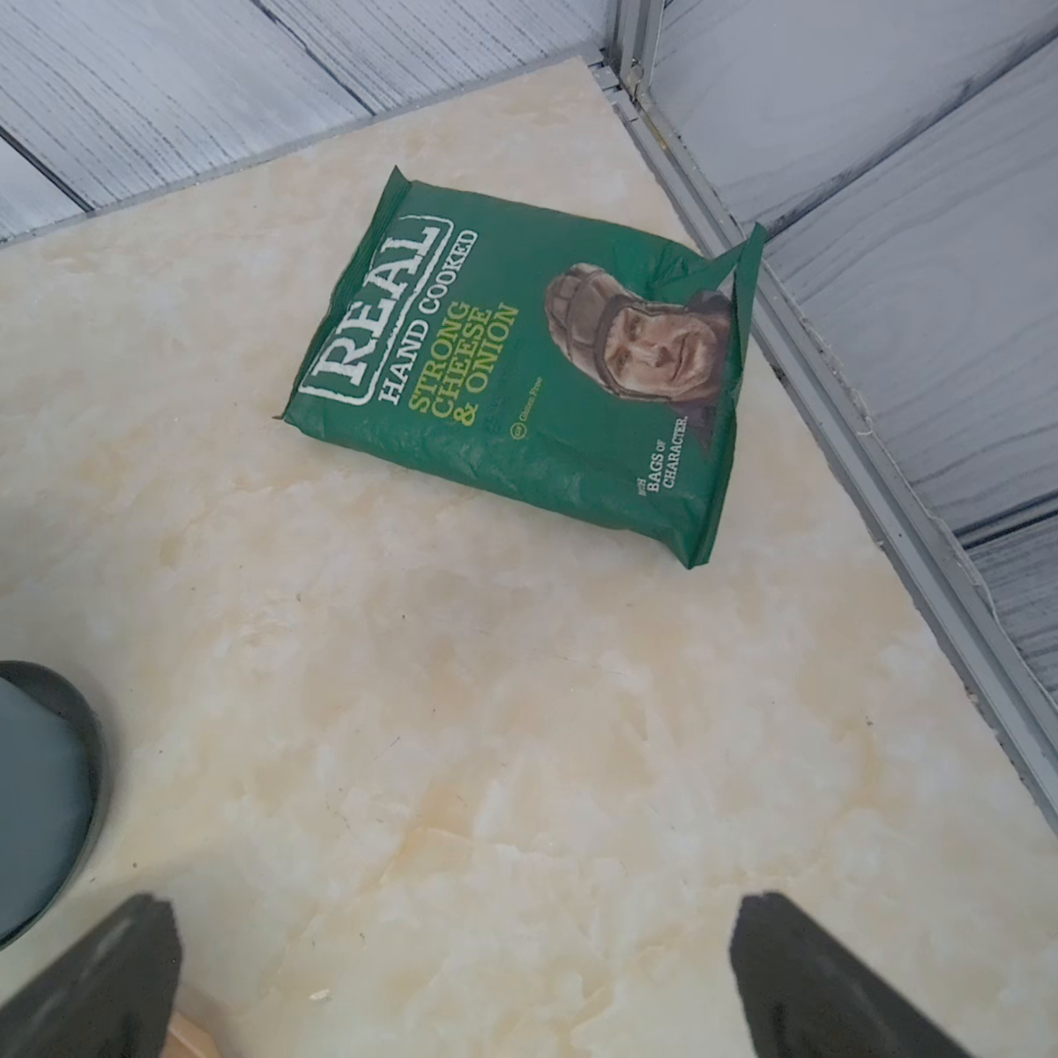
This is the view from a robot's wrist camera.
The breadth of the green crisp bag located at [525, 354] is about 24.0 centimeters.
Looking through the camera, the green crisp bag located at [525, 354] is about 32.5 centimeters away.
